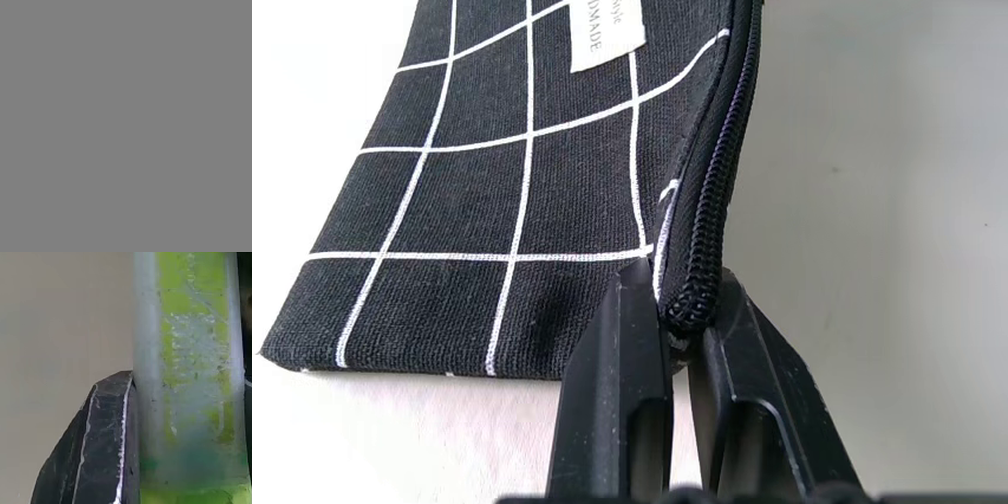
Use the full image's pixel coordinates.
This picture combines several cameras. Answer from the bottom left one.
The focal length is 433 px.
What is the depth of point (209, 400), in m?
0.091
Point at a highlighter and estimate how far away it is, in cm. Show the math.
Pixel: (186, 341)
Edges: (133, 377), (244, 375)
Size in the image = √((244 − 133)² + (377 − 375)²) = 111 px
True size ≈ 2.4 cm
Distance from the camera = focal length × true size / size in the image = 433 × 2.4 / 111 = 9.4 cm
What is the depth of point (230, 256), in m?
0.099
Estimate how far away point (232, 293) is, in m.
0.098
